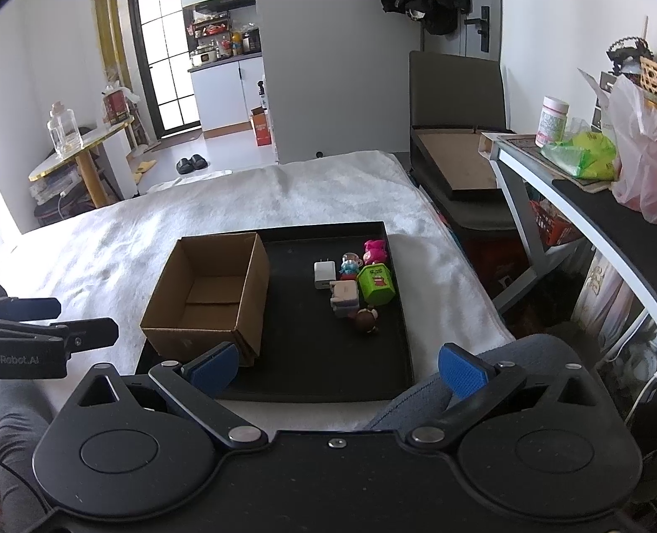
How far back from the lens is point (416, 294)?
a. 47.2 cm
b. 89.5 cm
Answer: a
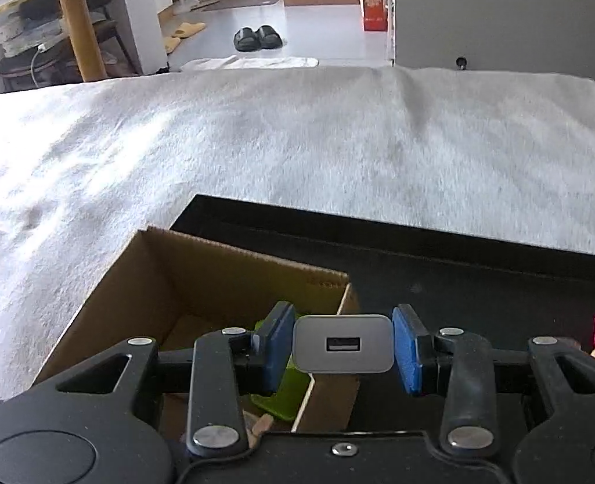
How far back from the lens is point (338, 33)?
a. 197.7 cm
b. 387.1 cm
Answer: a
